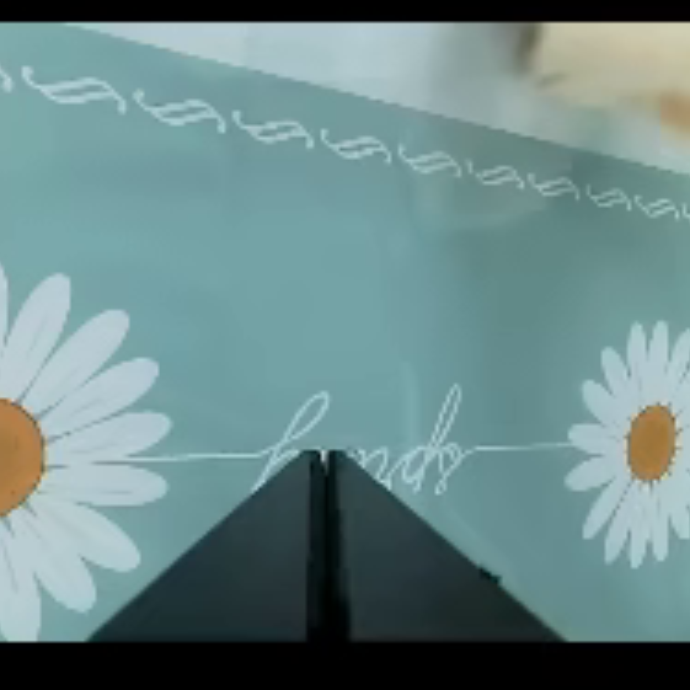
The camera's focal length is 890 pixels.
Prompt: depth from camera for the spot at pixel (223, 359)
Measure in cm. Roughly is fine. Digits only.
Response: 30

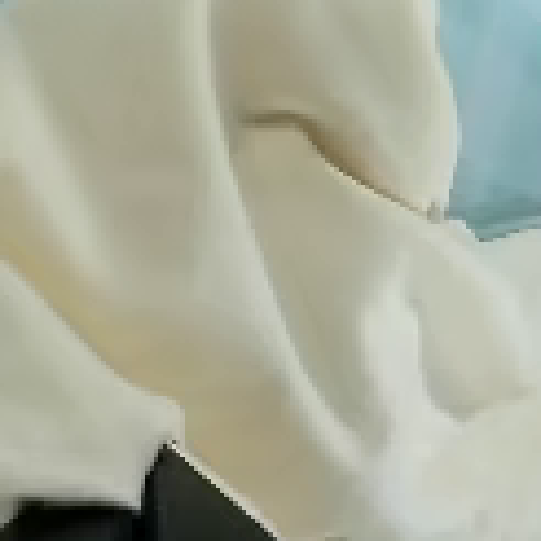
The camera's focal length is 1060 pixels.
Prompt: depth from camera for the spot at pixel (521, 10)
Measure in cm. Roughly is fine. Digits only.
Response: 40

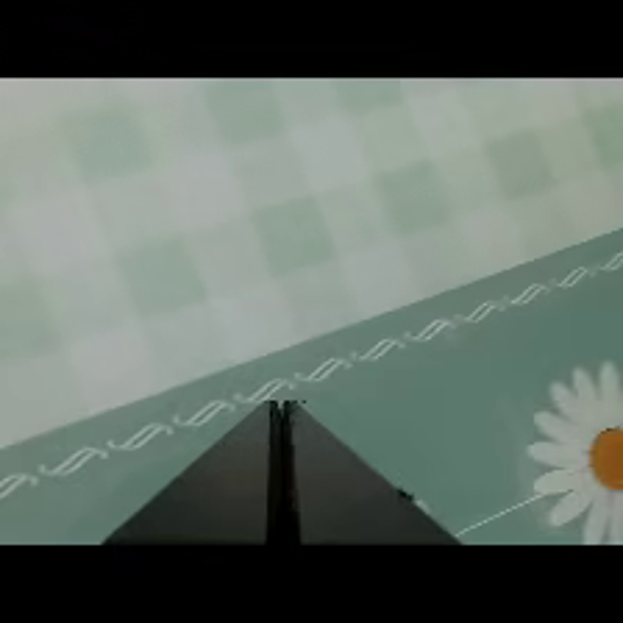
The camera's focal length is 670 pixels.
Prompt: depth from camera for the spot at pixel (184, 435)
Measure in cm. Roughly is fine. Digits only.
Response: 34

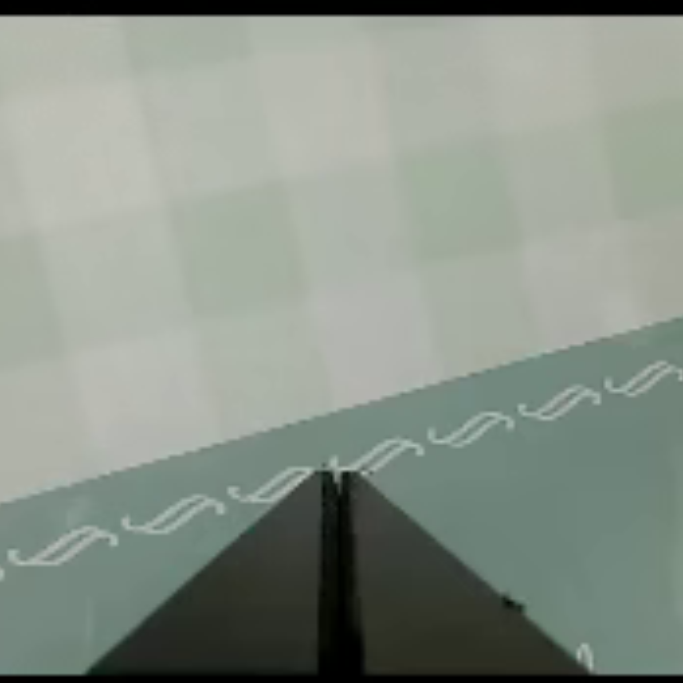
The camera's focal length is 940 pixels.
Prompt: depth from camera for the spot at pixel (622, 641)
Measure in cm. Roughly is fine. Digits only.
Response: 34

